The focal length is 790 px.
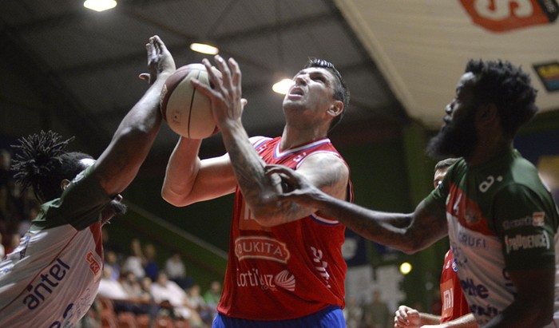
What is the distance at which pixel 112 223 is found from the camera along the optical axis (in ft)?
70.9

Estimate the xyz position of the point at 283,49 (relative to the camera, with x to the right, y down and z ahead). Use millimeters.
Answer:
(105, -2719, 18812)

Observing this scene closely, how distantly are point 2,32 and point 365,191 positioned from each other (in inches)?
409

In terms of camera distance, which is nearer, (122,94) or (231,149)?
(231,149)

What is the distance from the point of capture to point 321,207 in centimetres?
372

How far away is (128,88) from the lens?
2075 cm

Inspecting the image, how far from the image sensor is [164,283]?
1619 cm

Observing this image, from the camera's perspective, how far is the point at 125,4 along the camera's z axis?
689 inches

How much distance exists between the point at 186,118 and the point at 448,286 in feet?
7.38

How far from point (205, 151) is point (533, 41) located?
10085mm

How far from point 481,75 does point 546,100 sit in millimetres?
15859

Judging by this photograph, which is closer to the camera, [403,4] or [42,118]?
[403,4]

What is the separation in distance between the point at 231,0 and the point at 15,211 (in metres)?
6.57

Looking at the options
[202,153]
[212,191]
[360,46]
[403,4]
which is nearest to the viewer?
[212,191]

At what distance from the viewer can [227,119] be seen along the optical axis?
410cm

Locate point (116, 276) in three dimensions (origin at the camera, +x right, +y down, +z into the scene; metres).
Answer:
(-3.06, 2.12, 14.89)

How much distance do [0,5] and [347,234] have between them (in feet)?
34.4

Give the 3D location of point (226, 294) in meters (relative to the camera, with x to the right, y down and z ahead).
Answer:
(-0.32, 0.77, 4.69)

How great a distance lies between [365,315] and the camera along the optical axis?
62.8 ft

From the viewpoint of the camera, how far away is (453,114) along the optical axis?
11.8ft

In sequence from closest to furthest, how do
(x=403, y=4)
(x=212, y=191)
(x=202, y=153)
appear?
(x=212, y=191) → (x=403, y=4) → (x=202, y=153)

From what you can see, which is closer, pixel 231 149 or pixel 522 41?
pixel 231 149

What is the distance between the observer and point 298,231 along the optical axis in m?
4.55
